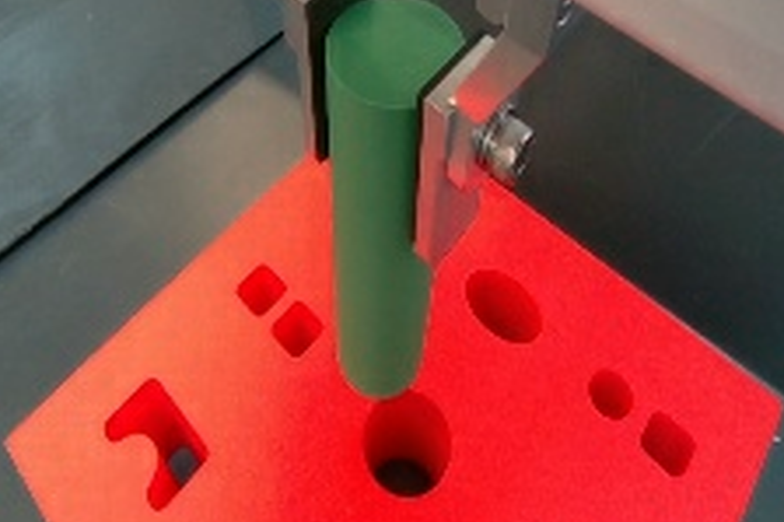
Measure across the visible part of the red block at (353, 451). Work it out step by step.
Real size ≈ 30.1 cm
Endpoints: (12, 451), (764, 451)
Size in the image = 764 − 12 = 752 px
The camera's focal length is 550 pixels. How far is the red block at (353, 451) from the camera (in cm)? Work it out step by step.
Depth = focal length × real size ÷ size in the image = 550 × 30.1 ÷ 752 = 22.0 cm
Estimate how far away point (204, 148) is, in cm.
37.4
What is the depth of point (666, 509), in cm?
20.5
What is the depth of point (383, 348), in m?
0.172
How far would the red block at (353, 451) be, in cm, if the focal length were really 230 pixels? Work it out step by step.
Depth = focal length × real size ÷ size in the image = 230 × 30.1 ÷ 752 = 9.2 cm
